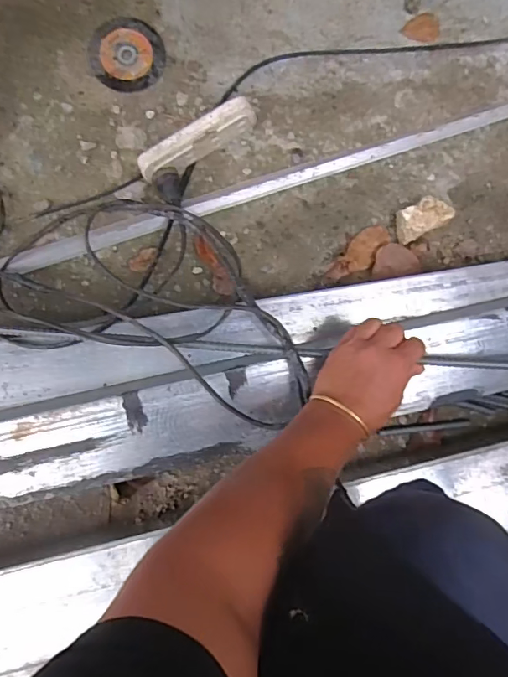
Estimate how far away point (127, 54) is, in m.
0.659
